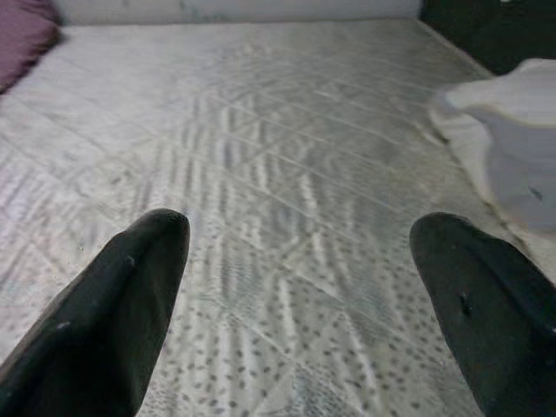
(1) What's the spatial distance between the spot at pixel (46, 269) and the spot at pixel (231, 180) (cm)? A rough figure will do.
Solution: 29 cm
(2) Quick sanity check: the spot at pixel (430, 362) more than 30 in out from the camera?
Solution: no
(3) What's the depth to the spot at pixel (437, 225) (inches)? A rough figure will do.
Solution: 4 in
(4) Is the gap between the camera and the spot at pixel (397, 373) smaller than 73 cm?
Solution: yes
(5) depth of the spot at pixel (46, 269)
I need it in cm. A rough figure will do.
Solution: 47 cm
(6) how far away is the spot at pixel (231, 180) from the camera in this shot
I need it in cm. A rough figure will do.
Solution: 60 cm
